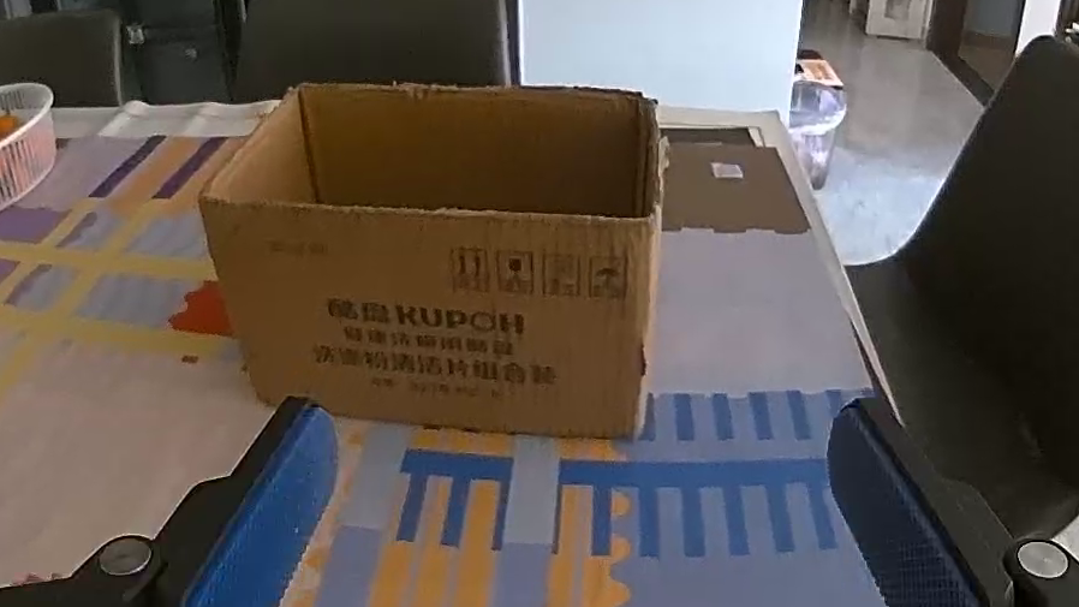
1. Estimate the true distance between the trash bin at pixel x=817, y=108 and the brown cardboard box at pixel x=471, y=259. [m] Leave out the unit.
1.878
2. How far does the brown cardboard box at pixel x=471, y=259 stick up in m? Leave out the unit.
0.150
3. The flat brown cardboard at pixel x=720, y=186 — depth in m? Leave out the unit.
0.655
